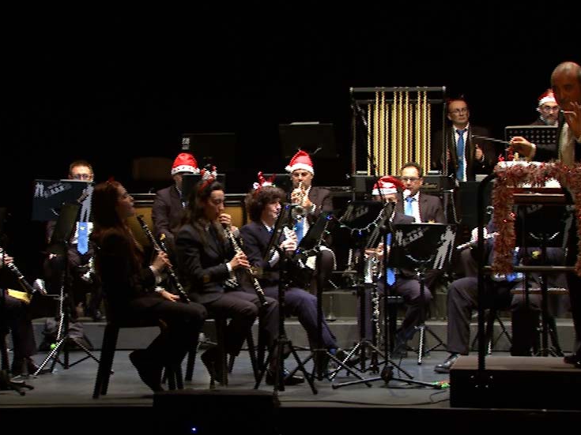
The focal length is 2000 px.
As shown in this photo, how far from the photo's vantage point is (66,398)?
12.6 metres

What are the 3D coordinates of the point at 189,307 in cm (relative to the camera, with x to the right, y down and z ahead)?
(-66, 58, 1294)

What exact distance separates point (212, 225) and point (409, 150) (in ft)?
22.2

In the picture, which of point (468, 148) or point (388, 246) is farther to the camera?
point (468, 148)

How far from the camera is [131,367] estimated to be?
1582cm

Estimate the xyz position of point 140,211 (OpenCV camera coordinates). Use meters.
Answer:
(-1.48, -0.05, 19.66)

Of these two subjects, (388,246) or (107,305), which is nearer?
(107,305)

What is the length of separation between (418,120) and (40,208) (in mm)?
5767

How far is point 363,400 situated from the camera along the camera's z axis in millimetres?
12165

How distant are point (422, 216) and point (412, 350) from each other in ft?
4.59

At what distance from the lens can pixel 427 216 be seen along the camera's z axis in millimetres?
17792

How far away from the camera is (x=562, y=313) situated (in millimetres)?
17472

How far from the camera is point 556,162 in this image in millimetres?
10389

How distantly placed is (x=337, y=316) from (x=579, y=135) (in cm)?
842

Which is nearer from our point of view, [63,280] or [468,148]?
[63,280]

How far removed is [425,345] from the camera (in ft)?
56.9

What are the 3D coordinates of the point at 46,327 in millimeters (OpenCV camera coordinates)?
(-2157, 970, 17670)

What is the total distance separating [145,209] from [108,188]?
22.6 feet

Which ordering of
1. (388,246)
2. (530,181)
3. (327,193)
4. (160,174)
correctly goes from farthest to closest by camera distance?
(160,174)
(327,193)
(388,246)
(530,181)

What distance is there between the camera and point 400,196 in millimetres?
16720

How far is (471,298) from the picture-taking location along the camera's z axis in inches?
608

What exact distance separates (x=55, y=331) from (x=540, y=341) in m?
4.58

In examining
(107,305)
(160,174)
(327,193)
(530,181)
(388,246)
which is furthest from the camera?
(160,174)
